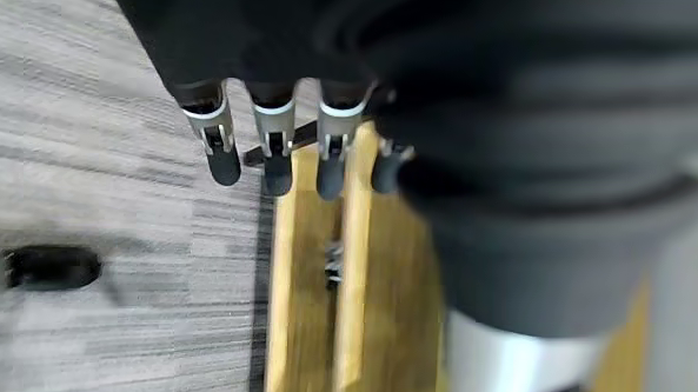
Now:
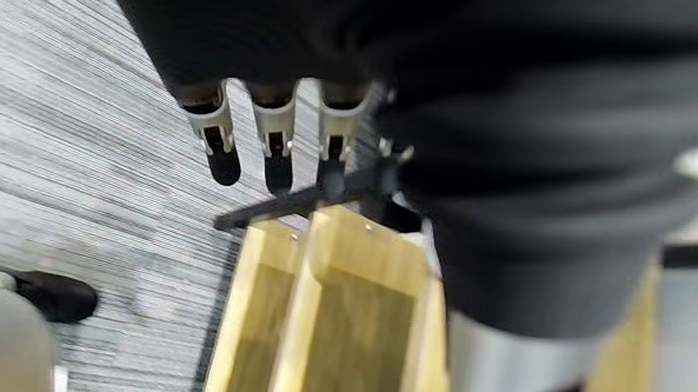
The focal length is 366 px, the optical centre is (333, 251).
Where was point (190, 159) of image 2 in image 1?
hidden
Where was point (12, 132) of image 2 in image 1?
[44, 101]
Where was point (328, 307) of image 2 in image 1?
[376, 218]
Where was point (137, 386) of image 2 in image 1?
[210, 316]
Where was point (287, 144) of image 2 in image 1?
on the gripper
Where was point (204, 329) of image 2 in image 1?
[255, 259]
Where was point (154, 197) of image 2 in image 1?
[185, 145]
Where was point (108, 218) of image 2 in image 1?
[151, 172]
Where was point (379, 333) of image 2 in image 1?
[418, 235]
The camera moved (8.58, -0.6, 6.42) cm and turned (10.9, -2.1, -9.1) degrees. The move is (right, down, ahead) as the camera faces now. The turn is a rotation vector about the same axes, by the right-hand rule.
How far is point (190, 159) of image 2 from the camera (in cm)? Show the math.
In image 1: hidden, so can't triangulate
Estimated depth ≈ 64.0 cm
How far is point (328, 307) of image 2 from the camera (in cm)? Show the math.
In image 1: (376, 218)
Lens distortion: small
Without the rotation = (376, 218) rotated by (-10.9, 2.1, 9.1) degrees = (389, 296)
Parallax in x = 389 − 328 = 61 px
Pixels from centre = 389 − 333 = 56 px
Depth = (focal length × move right − pixels from centre × move ahead) / parallax = (366 × 8.58 − 56 × 6.42) / 61 = (3140.28 − 359.52) / 61 = 2780.76 / 61 = 45.6 cm
